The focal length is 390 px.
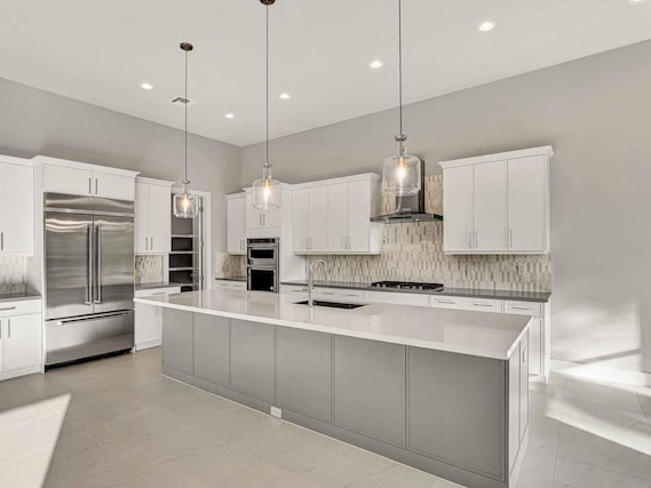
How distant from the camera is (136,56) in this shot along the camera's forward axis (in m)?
3.96

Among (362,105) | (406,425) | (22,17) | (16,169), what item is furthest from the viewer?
(362,105)

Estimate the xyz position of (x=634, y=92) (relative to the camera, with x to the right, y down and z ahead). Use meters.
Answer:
(3.08, -1.52, 3.87)

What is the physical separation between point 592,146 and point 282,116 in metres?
3.95

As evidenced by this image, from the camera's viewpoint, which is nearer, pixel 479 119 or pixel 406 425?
pixel 406 425

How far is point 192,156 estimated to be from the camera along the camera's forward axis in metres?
6.52

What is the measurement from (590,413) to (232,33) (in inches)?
179

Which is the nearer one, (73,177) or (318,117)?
(73,177)

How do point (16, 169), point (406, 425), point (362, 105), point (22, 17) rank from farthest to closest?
point (362, 105), point (16, 169), point (22, 17), point (406, 425)

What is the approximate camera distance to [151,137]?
19.4 feet

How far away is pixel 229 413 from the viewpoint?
3.21m

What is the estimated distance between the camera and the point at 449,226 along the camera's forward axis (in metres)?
4.59

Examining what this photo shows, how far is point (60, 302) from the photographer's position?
4.47 m

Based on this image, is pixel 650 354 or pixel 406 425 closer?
pixel 406 425

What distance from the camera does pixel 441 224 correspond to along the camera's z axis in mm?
5010

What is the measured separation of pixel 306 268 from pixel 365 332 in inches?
162

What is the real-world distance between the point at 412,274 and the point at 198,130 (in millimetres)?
4197

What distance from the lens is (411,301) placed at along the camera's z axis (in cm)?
458

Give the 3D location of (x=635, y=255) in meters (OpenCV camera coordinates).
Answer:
(3.08, 0.11, 3.84)

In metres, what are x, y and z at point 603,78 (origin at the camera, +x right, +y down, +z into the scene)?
(2.88, -1.72, 4.01)

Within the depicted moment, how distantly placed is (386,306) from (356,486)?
1389mm

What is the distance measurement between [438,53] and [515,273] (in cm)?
258

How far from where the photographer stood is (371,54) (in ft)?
13.0
